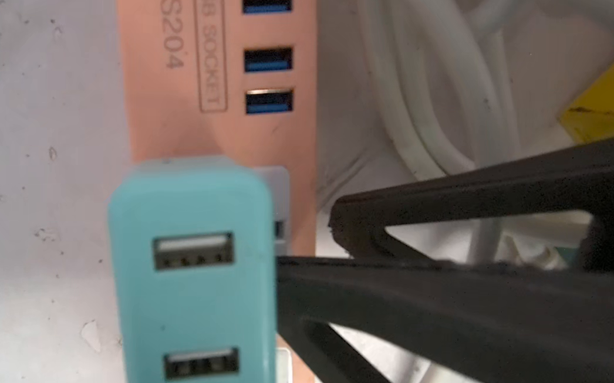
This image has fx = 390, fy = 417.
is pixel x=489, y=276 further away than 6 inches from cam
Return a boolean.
False

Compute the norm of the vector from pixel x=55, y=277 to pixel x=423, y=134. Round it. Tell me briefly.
The distance is about 5 inches.

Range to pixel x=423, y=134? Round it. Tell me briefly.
I'd say 6 inches.

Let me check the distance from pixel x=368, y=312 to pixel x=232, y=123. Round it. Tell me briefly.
I get 2 inches.

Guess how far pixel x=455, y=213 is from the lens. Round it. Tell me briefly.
Around 4 inches.

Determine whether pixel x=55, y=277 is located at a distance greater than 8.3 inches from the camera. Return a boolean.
False

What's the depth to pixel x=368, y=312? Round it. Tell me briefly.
Approximately 3 inches.

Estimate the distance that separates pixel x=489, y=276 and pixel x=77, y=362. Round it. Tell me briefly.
Roughly 5 inches.

